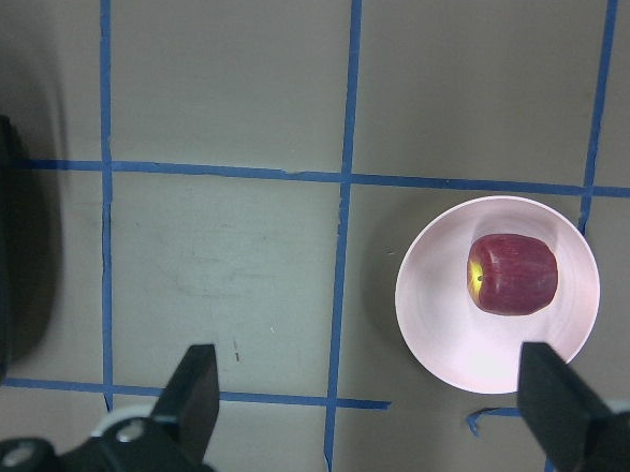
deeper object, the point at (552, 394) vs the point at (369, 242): point at (369, 242)
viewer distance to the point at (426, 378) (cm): 52.2
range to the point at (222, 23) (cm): 47.7
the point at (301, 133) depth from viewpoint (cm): 49.0
